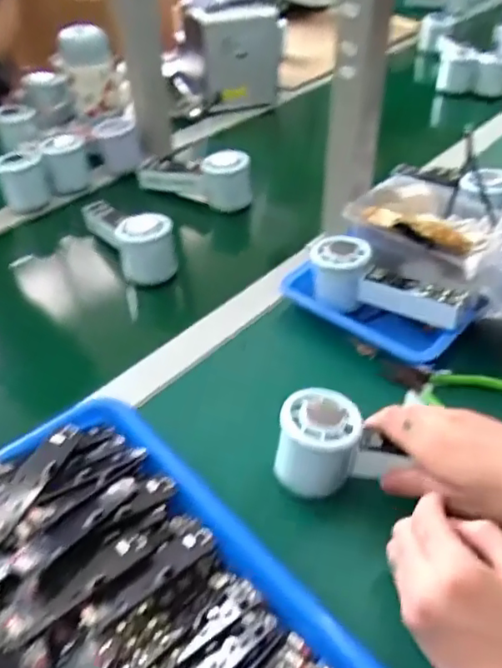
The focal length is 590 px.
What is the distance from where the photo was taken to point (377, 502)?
429 millimetres

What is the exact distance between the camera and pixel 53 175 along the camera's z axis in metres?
0.76

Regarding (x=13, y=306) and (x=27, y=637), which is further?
(x=13, y=306)

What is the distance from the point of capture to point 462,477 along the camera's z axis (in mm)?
392

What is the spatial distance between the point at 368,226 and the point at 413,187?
0.323 ft

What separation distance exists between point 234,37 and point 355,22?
1.514 feet

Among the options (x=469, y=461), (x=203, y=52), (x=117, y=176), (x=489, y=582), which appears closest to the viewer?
(x=489, y=582)

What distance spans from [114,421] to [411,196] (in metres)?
0.40

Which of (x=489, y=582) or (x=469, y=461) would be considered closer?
(x=489, y=582)

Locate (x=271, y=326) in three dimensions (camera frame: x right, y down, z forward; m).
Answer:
(0.020, -0.008, 0.564)

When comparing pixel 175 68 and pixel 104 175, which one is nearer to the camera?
pixel 104 175

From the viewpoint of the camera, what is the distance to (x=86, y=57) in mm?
851

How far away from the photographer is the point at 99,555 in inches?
15.42

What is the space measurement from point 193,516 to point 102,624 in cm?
8.9

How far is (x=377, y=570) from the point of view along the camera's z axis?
42.3 cm

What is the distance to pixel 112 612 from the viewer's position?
36.3 cm

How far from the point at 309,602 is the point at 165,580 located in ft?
0.30

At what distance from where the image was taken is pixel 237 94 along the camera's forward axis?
3.159ft

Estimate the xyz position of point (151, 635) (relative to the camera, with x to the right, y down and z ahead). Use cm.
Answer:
(-6.2, 18.7, 36.6)

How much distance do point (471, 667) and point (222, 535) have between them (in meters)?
0.17

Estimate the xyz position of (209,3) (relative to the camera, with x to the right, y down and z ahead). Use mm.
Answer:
(-66, -526, 938)

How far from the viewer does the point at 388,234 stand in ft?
1.95

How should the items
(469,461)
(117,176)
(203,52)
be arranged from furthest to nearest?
(203,52)
(117,176)
(469,461)
